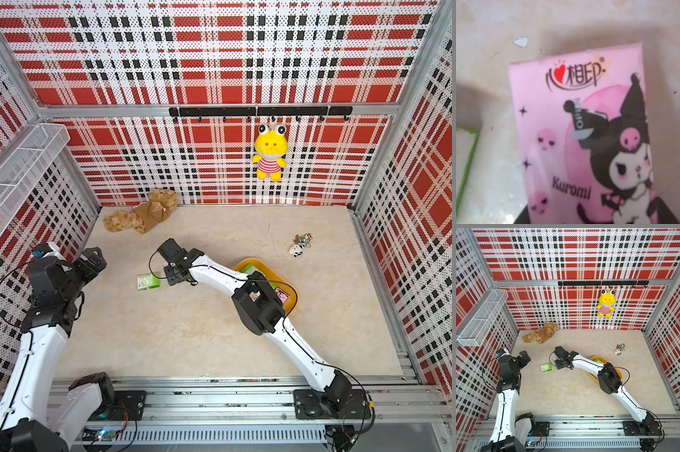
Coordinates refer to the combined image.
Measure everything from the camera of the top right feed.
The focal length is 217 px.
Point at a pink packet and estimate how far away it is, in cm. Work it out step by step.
Location: (583, 154)
Endpoints: (523, 164), (651, 151)
Apparent size = √((651 - 523)² + (164 - 151)²) = 129 px
Physical size ≈ 4.3 cm
Depth = focal length · physical size / apparent size = 217 · 4.3 / 129 = 7.2 cm
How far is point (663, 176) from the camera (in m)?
0.095
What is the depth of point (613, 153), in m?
0.071
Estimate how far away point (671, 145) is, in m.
0.096
